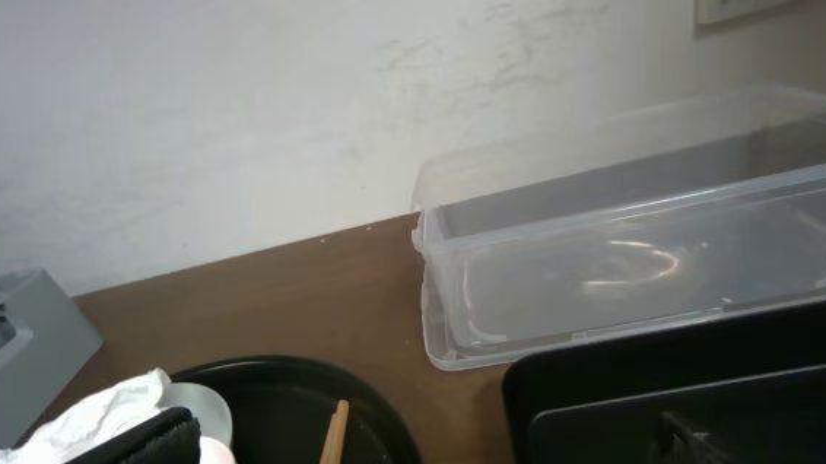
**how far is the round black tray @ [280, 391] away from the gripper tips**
30.9cm

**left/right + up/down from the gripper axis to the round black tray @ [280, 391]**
11.2cm left, 17.9cm down

